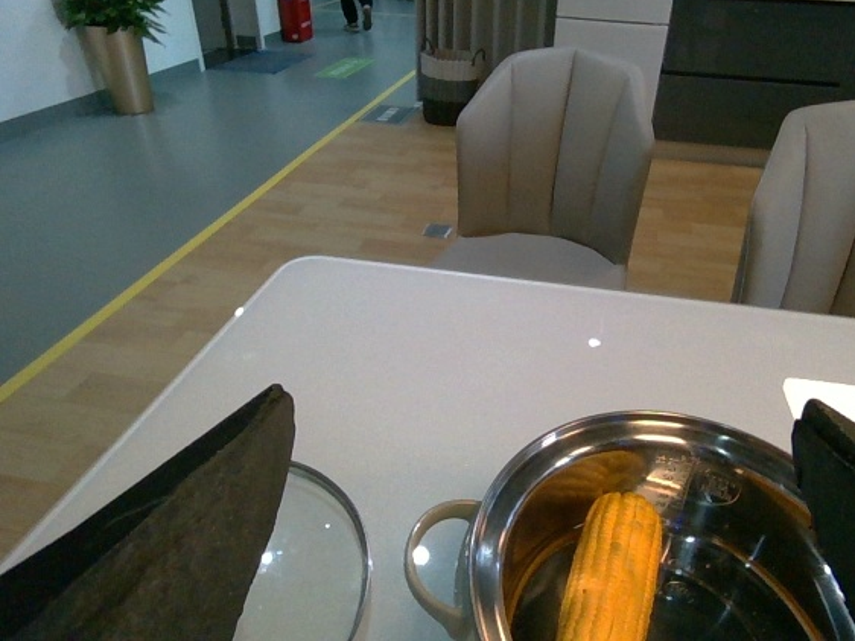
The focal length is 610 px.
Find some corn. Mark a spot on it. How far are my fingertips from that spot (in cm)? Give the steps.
Where the fingertips would meet: at (539, 412), depth ≈ 10.2 cm
Corn: at (606, 606), depth ≈ 33.5 cm
Ahead = object depth - fingertip depth = 33.5 - 10.2 = 23.3 cm
Right of the fingertips ≈ 5.8 cm
Down from the fingertips ≈ 15.7 cm
Distance = √(ahead² + right² + down²) = √(23.3² + 5.8² + 15.7²) = 28.7 cm
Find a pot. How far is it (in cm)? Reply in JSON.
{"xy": [746, 573], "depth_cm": 38.4}
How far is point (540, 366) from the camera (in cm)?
68.1
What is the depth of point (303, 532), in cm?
48.7
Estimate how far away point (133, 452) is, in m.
0.553
